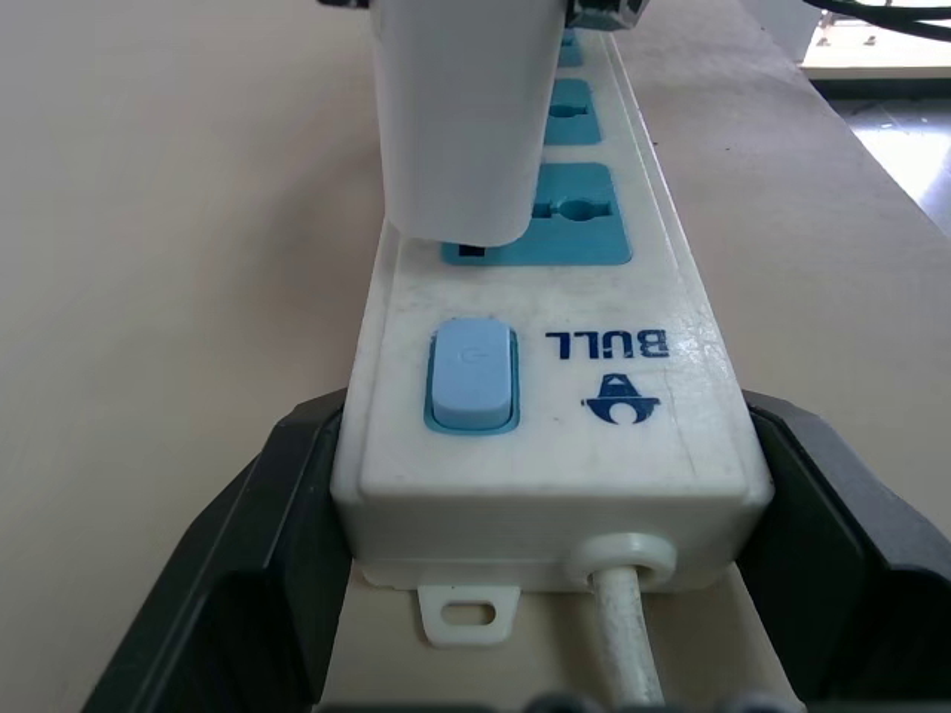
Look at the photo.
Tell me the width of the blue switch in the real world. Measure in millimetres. 12 mm wide.
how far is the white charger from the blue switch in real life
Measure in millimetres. That's roughly 34 mm.
